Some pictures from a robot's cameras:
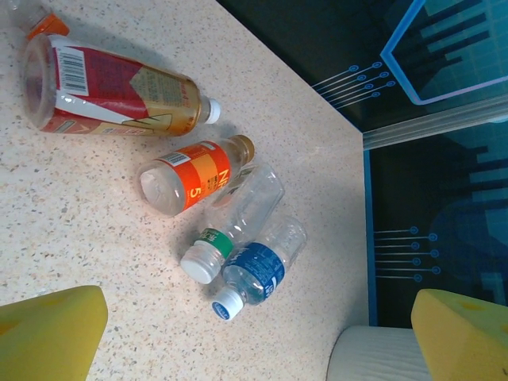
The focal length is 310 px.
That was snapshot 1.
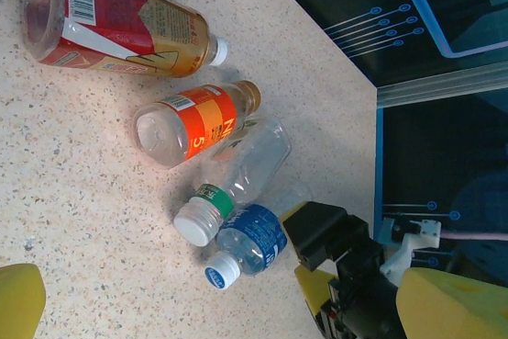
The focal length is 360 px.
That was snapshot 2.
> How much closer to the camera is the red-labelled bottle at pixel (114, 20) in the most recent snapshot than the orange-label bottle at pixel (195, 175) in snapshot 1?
1.9 inches
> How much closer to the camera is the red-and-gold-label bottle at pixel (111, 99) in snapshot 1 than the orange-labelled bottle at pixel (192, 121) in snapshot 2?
2.1 inches
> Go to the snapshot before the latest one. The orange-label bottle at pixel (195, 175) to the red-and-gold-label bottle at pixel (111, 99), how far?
approx. 3.8 inches
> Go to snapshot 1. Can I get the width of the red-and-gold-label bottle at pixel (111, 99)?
approx. 2.6 inches
